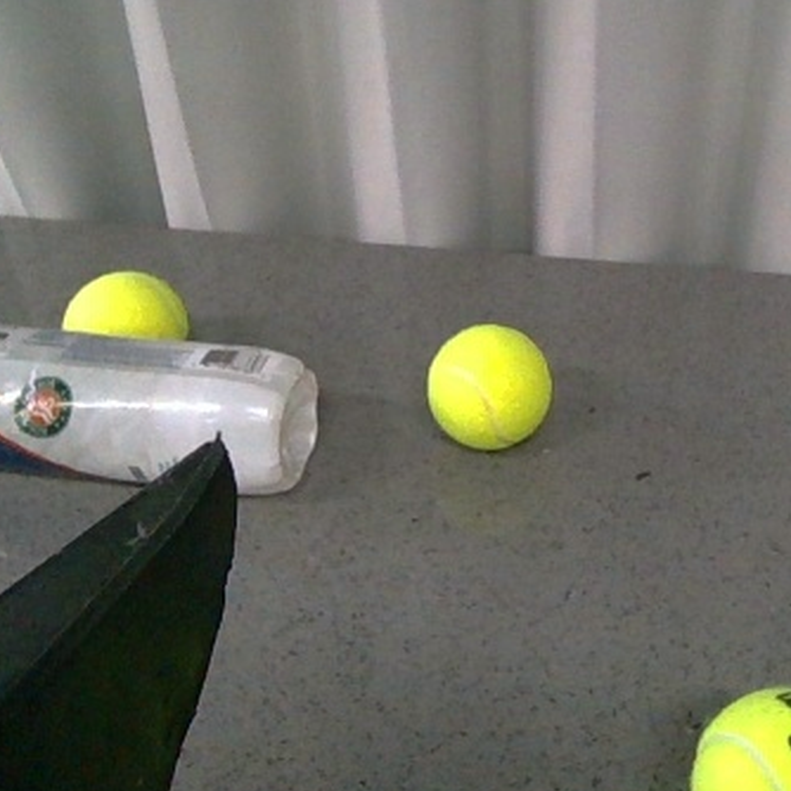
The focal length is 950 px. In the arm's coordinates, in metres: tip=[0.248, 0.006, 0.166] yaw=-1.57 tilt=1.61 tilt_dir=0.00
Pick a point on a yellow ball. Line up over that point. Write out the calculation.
Yellow ball: at (491, 377)
Spot straight below the gripper: below the image
Gap right in the image ≈ -0.039 m
Gap up in the image ≈ 0.340 m
Image right, in the arm's axes = (cos(yaw), sin(yaw)) = (cos(-1.57), sin(-1.57)) = (0.001, -1.000)
Image up, in the arm's axes = (-sin(yaw), cos(yaw)) = (1.000, 0.001)
Move = gap right × image right + gap up × image up = -0.039 × (0.001, -1.000) + 0.340 × (1.000, 0.001) = (0.340, 0.039) m
Goal = tip + move = (0.248, 0.006) + (0.340, 0.039) = (0.588, 0.045) m
Length of the move = √(0.340² + 0.039²) = 0.342 m
Lined up before moving (within 0.02 m)? 0.342 ≥ 0.02, so no
